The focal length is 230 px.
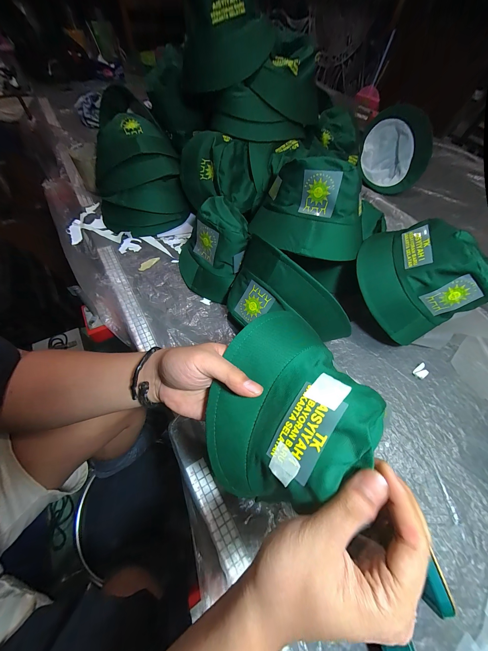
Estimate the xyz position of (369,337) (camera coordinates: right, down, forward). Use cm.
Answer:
(25.4, 2.4, 46.4)

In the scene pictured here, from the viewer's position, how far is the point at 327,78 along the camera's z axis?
6.056 ft

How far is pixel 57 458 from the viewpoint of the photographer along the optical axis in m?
0.320

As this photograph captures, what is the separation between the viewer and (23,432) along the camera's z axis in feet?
0.962

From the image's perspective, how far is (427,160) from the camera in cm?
69.5

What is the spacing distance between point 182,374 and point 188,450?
19.5 centimetres

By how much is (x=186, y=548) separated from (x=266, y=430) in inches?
24.04

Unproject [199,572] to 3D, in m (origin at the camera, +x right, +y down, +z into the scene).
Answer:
(-0.056, 0.309, 0.286)

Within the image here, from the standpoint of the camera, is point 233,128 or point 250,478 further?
point 233,128

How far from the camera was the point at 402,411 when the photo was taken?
39.3cm

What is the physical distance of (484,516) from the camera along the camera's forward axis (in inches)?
12.82

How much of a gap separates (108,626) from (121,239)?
2.069 ft

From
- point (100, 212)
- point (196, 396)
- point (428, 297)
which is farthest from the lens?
point (100, 212)

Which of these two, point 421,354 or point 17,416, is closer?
point 17,416

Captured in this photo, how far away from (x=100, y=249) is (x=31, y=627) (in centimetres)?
59.1

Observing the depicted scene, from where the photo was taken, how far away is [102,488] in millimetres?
612

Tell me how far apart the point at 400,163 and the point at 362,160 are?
0.135m

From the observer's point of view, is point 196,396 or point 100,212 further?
point 100,212

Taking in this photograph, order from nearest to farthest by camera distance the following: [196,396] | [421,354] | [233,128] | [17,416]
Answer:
[196,396] → [17,416] → [421,354] → [233,128]

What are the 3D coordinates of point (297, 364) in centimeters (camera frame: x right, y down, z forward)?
(4.7, 3.5, 20.3)

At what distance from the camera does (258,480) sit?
0.202 meters

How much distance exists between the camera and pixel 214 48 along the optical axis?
444mm

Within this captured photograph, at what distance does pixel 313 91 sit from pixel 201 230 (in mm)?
525
